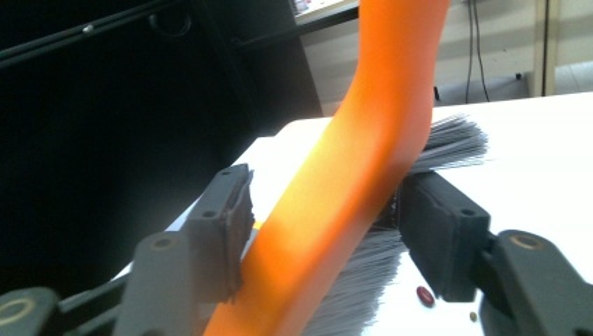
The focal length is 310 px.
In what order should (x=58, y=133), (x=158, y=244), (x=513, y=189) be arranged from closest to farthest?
(x=158, y=244) < (x=513, y=189) < (x=58, y=133)

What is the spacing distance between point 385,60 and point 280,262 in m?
0.06

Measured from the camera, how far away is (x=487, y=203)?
271mm

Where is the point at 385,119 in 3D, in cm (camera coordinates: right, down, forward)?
(2.3, -1.2, 7.7)

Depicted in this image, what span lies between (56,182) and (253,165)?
2.437 ft

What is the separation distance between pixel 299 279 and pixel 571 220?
259 millimetres

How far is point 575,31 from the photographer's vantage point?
1.07 meters

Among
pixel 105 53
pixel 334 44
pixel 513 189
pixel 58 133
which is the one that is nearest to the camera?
pixel 513 189

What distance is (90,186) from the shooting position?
3.133 feet

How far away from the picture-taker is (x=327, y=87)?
1584 millimetres

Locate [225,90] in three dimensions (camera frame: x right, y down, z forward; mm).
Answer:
(-322, -353, 1395)

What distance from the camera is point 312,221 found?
81 millimetres

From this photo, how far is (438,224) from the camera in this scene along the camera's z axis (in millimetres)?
74

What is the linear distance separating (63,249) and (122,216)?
0.604 ft

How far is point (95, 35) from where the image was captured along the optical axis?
101.4 centimetres

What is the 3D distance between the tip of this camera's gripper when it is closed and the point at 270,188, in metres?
0.32

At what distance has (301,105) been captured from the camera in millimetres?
1346

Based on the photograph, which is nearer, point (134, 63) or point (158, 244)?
point (158, 244)

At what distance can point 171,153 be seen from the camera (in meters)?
1.19

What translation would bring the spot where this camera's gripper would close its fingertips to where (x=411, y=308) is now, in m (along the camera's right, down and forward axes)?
(0.076, 0.098, 0.110)

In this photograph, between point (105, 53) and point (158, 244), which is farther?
point (105, 53)

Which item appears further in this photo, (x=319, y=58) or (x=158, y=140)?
(x=319, y=58)

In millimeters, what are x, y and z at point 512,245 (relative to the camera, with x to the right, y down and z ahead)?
(46, 17, 64)

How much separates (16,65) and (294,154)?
2.953 feet

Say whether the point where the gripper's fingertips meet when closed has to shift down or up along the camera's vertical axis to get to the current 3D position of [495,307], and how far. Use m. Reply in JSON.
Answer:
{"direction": "down", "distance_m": 0.023}

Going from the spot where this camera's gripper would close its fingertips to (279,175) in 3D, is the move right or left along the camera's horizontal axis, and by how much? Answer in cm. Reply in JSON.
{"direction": "left", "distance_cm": 3.4}

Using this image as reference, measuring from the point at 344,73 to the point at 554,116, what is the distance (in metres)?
1.22
